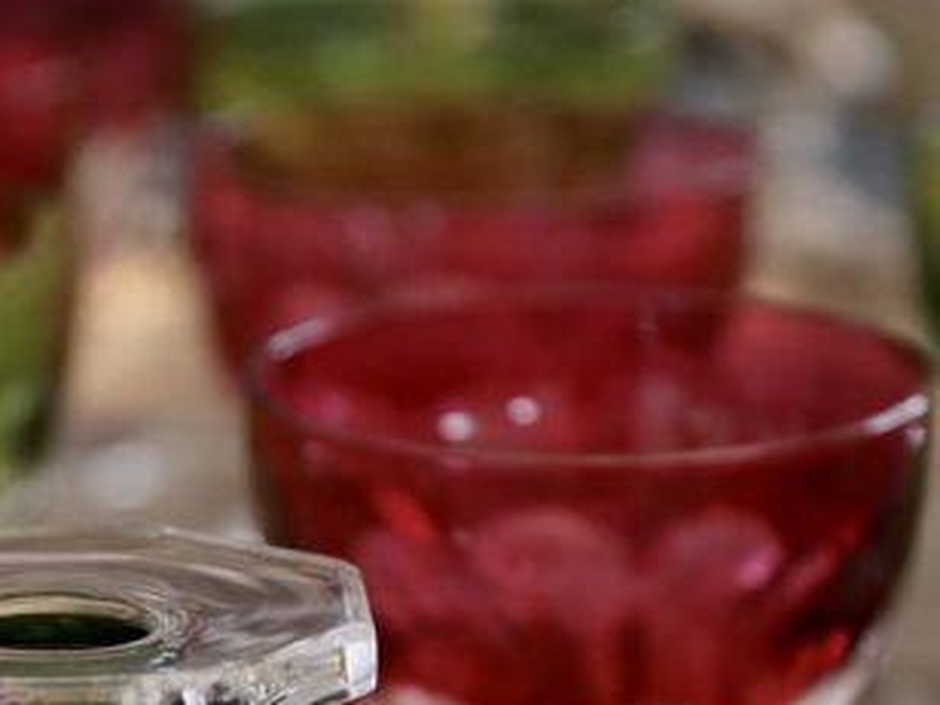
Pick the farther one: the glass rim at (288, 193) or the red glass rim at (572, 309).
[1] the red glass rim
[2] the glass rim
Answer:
2
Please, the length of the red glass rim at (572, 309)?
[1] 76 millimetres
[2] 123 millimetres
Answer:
1
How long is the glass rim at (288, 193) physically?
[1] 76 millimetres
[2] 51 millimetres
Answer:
1
